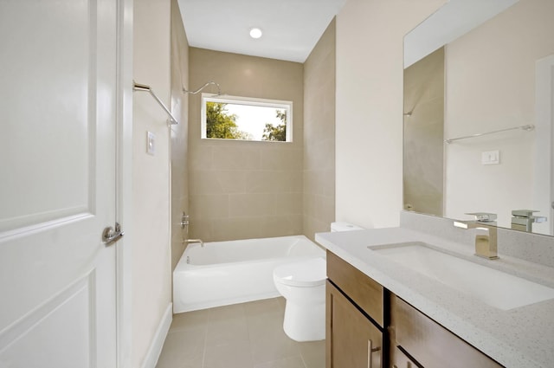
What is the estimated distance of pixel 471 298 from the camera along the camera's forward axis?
50cm

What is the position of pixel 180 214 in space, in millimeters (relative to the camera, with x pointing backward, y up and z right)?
(-2182, -312, -993)

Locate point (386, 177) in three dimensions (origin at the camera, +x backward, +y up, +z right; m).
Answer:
(-1.50, 0.05, 0.78)

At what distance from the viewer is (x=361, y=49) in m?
1.76

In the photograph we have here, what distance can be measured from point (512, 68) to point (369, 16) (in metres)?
1.24

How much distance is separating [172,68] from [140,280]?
65.4 inches

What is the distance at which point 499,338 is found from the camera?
379 millimetres

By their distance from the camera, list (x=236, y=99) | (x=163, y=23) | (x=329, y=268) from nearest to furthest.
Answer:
(x=329, y=268)
(x=163, y=23)
(x=236, y=99)

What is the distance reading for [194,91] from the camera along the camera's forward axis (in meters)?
2.63

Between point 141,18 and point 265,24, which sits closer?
point 141,18

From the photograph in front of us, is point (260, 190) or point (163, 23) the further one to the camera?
point (260, 190)

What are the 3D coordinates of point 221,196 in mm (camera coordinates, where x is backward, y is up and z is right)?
(-2758, -169, -726)

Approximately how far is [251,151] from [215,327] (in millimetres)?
1966

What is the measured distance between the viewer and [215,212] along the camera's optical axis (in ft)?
9.00

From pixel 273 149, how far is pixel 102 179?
7.55ft

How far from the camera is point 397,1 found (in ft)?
4.54

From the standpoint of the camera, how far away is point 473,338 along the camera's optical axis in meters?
0.41

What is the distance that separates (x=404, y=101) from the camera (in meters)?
1.33

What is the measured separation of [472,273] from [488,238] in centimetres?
15

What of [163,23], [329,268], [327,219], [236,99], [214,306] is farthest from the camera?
[236,99]

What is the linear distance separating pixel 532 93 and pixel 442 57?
47 centimetres

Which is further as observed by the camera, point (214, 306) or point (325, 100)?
point (325, 100)

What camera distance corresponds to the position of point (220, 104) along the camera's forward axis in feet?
9.25
